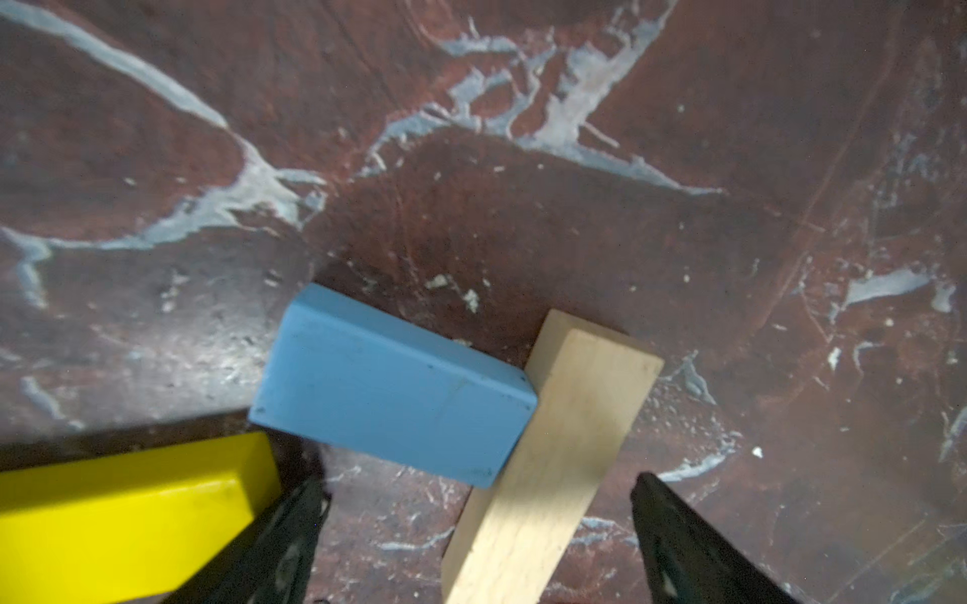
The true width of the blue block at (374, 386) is 3 cm.
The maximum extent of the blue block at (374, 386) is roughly 6 cm.
